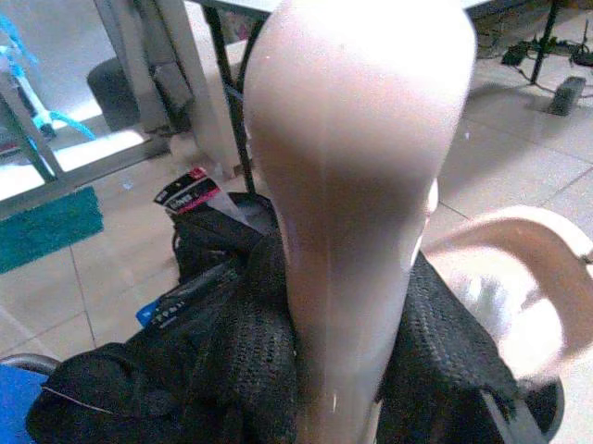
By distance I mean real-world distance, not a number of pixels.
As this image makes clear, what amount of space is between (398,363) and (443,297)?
0.01 meters

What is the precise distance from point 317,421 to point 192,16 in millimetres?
1242

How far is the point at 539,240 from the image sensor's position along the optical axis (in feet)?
1.81

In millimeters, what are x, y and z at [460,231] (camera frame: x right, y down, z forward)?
(253, 10, 593)

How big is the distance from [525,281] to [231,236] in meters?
0.55

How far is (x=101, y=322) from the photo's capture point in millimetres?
1035

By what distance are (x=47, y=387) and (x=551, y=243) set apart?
73.0cm

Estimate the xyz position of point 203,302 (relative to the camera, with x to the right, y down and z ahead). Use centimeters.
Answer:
(-19.0, 15.7, 76.6)

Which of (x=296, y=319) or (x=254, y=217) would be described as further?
(x=254, y=217)

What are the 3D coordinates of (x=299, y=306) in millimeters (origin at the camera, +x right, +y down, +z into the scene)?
(0, 13, 60)

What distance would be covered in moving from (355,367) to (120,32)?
1.53 metres

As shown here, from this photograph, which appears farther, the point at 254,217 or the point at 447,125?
the point at 254,217

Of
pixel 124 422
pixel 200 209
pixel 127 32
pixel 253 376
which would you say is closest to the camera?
pixel 253 376

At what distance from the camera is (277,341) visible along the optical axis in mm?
59

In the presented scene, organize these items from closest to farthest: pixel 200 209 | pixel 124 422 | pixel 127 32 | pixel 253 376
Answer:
pixel 253 376 → pixel 124 422 → pixel 200 209 → pixel 127 32

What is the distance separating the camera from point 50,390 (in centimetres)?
51.7

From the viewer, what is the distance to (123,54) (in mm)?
1340

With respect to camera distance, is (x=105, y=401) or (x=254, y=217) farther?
(x=254, y=217)

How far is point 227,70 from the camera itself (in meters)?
0.94

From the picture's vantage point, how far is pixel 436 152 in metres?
0.06

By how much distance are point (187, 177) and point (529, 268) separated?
66.0 centimetres

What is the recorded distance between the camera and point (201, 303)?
0.77 m

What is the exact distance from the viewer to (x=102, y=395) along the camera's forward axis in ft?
1.68
